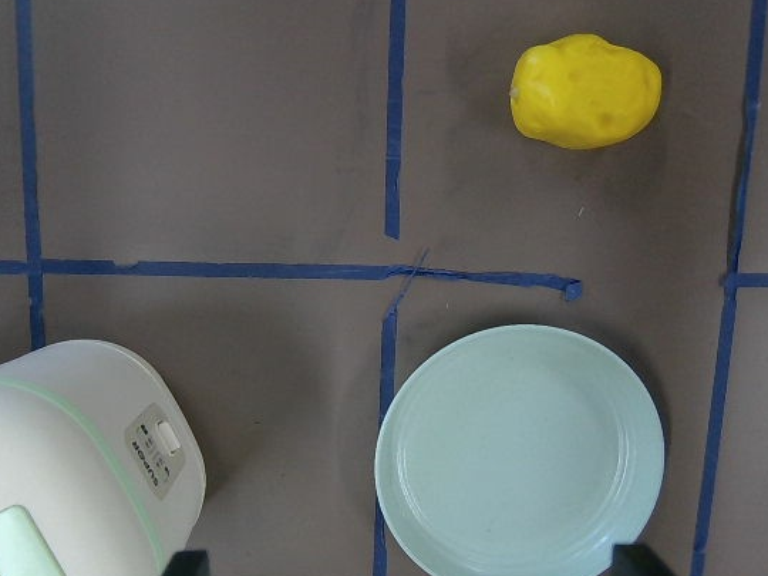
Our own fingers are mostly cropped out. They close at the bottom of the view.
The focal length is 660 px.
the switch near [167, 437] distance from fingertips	26.3 cm
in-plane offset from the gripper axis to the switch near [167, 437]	12.6 cm to the left and 3.1 cm down
